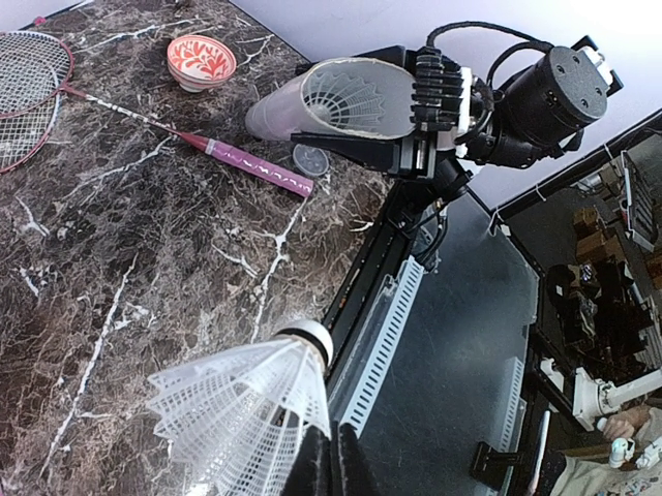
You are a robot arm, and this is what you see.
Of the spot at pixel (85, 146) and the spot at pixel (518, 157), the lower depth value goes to the spot at pixel (518, 157).
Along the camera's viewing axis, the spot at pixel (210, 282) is 418 mm out.
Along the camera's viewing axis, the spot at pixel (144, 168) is 423 mm out.
